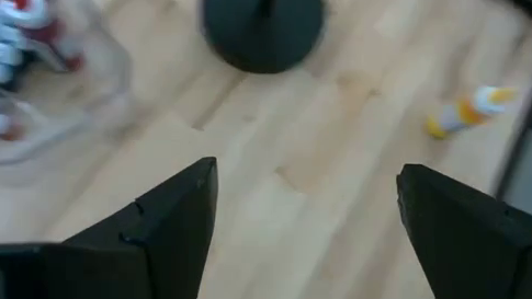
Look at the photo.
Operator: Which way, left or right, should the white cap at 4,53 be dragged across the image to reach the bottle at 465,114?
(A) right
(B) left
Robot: A
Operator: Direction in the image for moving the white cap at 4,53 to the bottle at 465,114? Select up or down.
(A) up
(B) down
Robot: B
